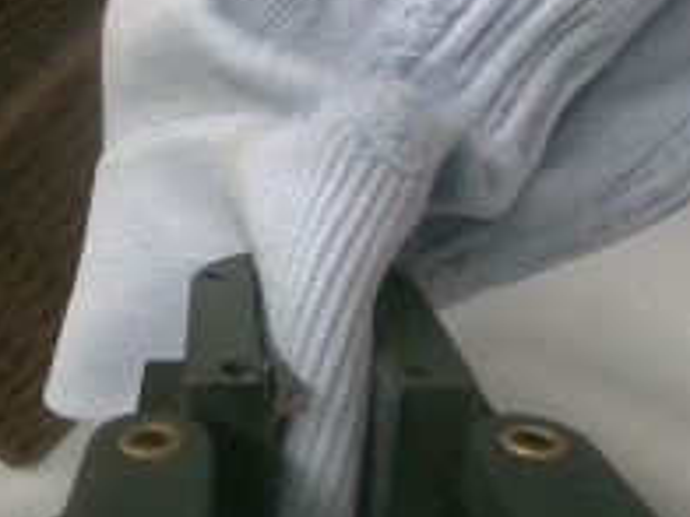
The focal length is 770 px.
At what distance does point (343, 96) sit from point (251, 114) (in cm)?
1.6

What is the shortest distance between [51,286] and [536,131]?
0.748 ft

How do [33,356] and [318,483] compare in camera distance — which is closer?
[318,483]

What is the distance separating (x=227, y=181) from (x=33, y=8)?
0.462m

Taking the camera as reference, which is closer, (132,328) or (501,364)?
(132,328)

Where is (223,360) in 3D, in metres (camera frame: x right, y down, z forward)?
(-0.013, 0.011, 0.078)

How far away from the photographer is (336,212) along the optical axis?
0.090m

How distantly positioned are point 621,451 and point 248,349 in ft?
0.646

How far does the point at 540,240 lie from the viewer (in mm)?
123

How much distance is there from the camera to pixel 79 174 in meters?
0.278

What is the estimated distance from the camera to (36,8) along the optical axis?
0.495 meters

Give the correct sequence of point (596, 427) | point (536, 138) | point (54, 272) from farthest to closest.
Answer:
point (54, 272), point (596, 427), point (536, 138)

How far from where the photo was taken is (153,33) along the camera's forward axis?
11.3cm

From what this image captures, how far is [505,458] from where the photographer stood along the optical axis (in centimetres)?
7.1

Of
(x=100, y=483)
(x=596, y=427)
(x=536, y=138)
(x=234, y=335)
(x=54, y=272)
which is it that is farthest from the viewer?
(x=54, y=272)

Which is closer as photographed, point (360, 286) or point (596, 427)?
point (360, 286)

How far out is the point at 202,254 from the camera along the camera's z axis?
110 millimetres

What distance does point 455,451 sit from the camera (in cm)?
8.0

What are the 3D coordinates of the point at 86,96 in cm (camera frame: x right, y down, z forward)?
(-9.4, -5.9, 26.9)

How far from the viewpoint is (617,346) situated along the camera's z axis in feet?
0.882

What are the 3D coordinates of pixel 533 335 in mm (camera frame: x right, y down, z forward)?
(64, 27, 280)

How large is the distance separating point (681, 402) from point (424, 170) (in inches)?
7.46
